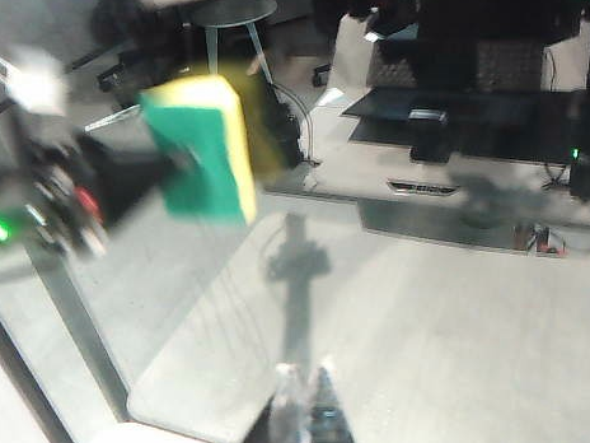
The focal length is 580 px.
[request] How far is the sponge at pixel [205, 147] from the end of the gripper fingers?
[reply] approx. 372 mm
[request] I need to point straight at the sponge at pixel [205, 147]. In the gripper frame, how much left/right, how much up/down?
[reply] left by 121 mm; down by 155 mm
